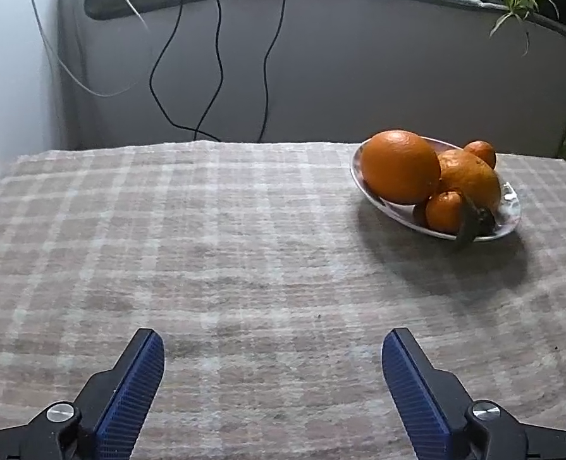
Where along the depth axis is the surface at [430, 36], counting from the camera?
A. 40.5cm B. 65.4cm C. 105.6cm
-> B. 65.4cm
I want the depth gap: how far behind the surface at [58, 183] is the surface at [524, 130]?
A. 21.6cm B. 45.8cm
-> B. 45.8cm
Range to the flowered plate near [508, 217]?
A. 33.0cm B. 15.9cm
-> A. 33.0cm
